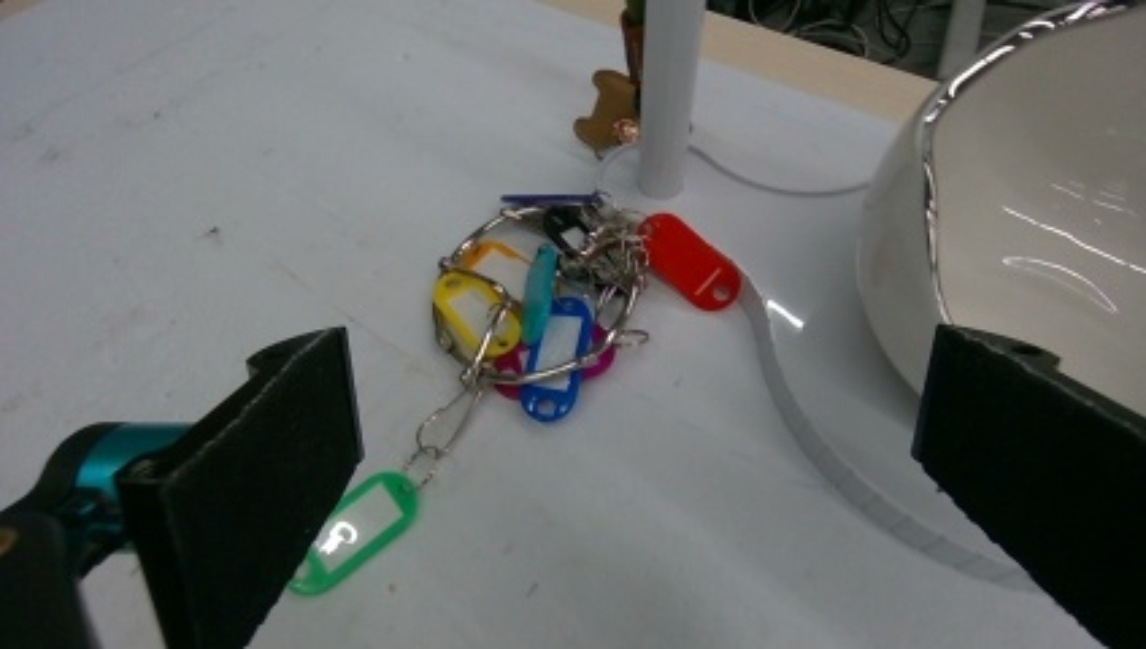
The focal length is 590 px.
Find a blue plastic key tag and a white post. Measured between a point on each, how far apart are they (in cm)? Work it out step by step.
Blue plastic key tag: at (547, 396), depth ≈ 21.0 cm
White post: at (679, 41), depth ≈ 20.2 cm
Gap across the image ≈ 13.1 cm
Depth gap = 21.0 - 20.2 = 0.8 cm
Total distance = sqrt(gap across the image^2 + depth gap^2) = sqrt(13.1^2 + 0.8^2) = 13.1 cm
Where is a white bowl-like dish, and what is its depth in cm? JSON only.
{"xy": [1004, 231], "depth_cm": 19.7}
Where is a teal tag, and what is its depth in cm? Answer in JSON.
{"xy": [377, 512], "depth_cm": 19.6}
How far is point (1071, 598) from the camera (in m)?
0.069
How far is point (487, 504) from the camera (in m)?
0.197
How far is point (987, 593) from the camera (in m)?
0.175
